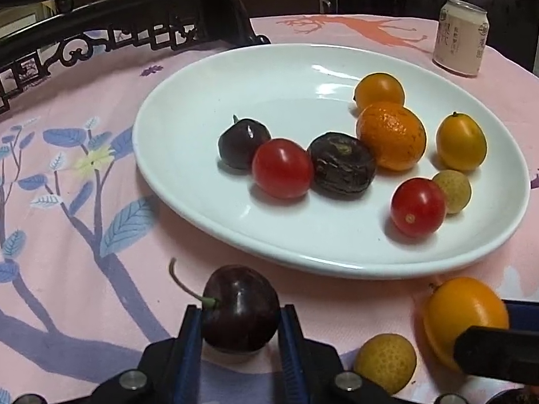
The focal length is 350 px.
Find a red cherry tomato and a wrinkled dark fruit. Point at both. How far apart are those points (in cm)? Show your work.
Red cherry tomato: pixel (281, 165), depth ≈ 17.1 cm
Wrinkled dark fruit: pixel (344, 162), depth ≈ 17.5 cm
Difference across the image ≈ 3.4 cm
Depth difference = 17.5 - 17.1 = 0.4 cm
Straight-line distance = √(difference across the image² + depth difference²) = √(3.4² + 0.4²) = 3.4 cm
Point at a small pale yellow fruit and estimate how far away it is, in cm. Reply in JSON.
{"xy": [386, 358], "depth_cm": 11.2}
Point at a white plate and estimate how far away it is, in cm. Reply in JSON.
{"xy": [290, 87], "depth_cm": 28.1}
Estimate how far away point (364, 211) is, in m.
0.181
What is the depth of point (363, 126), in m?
0.191
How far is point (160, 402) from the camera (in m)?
0.074
